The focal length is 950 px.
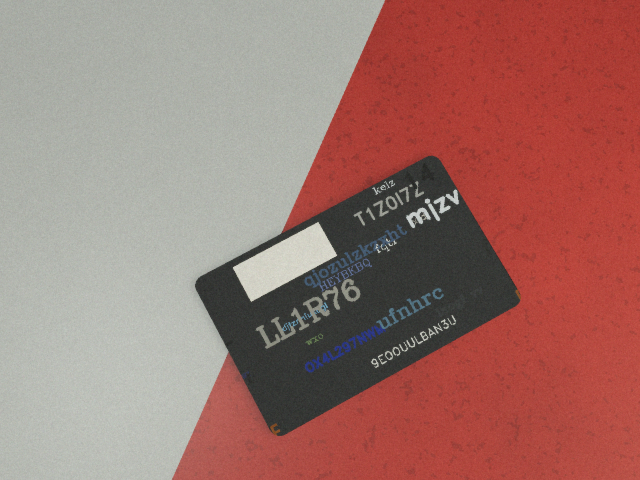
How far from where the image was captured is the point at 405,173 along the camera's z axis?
0.979 feet

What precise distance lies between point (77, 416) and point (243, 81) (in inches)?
4.55

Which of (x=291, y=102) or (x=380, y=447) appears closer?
(x=380, y=447)

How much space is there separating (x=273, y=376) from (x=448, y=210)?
0.243 ft

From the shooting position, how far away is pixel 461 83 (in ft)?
1.006

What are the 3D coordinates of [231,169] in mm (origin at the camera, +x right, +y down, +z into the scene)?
(-28, -22, 299)

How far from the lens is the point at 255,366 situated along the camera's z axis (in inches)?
11.20

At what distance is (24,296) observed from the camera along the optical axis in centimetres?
28.9

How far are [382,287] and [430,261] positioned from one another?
0.67 inches

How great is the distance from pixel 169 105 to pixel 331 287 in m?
0.078

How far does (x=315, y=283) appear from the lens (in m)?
0.290

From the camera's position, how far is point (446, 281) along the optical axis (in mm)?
291

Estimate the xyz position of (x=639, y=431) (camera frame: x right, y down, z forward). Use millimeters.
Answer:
(95, 57, 283)

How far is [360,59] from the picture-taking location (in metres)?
0.308

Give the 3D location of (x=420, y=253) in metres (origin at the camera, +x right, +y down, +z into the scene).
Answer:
(0.031, 0.004, 0.293)

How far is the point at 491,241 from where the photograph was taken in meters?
0.295

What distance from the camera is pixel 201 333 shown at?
0.287 meters

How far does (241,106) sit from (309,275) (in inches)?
2.32

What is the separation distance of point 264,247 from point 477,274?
66mm
